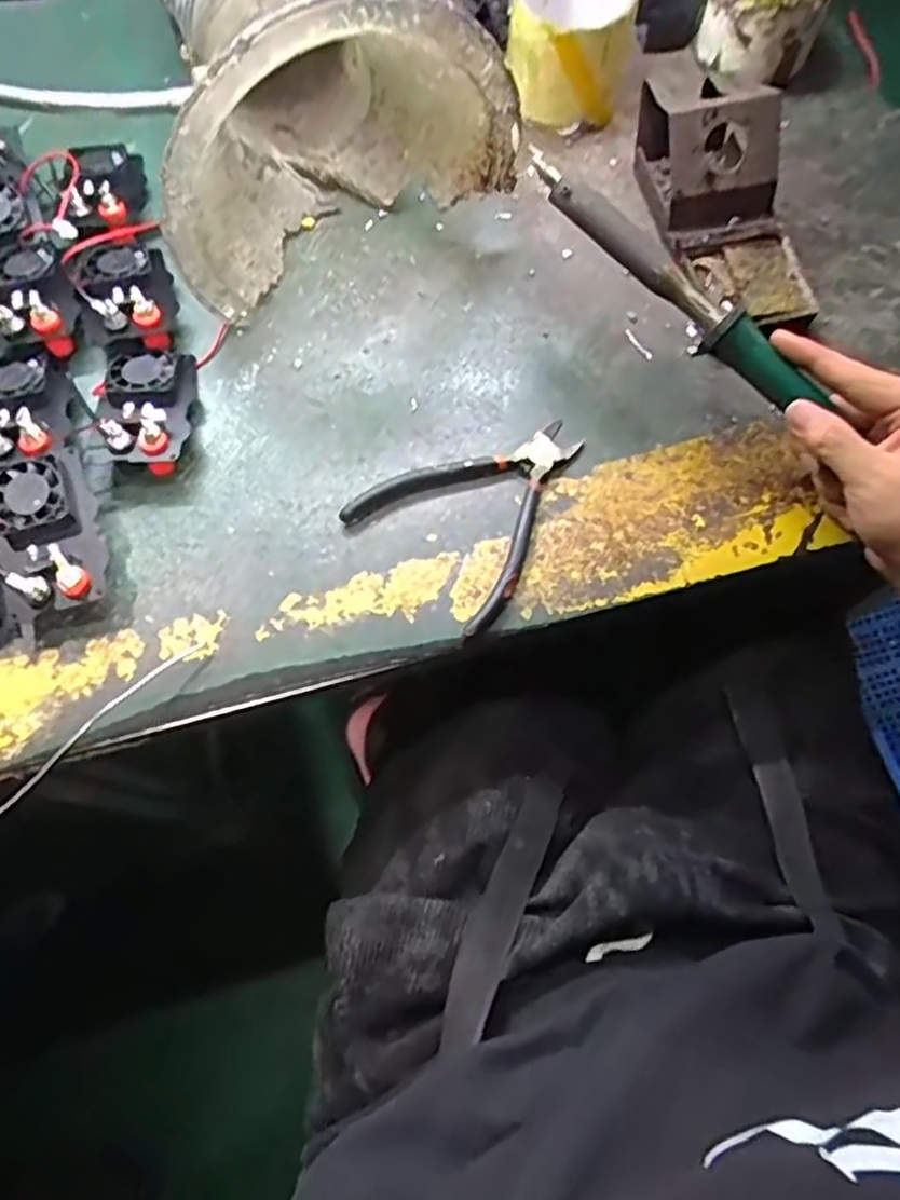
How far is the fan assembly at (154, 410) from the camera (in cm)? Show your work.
Opposite edges: (154, 352), (154, 475)
Actual size across the view ~ 7.5 cm
Size in pixels = 475 - 352 = 123 px
Focal length ~ 760 px
Distance = focal length * actual size / size in pixels = 760 * 7.5 / 123 = 46.3 cm
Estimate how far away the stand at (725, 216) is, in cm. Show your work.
Opposite edges: (707, 77), (748, 314)
Actual size across the view ~ 15.3 cm
Size in pixels = sqrt((748 - 707)**2 + (314 - 77)**2) = 241 px
Distance = focal length * actual size / size in pixels = 760 * 15.3 / 241 = 48.2 cm
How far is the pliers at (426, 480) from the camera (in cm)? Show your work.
Opposite edges: (339, 518), (582, 443)
Actual size across the view ~ 15.1 cm
Size in pixels = sqrt((582 - 339)**2 + (518 - 443)**2) = 254 px
Distance = focal length * actual size / size in pixels = 760 * 15.1 / 254 = 45.2 cm
